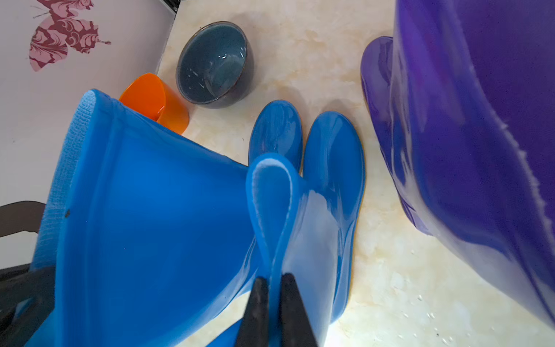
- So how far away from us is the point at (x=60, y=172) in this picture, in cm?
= 15.5
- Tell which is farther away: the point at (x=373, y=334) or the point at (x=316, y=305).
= point at (x=373, y=334)
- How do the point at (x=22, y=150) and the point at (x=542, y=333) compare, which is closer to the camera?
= point at (x=542, y=333)
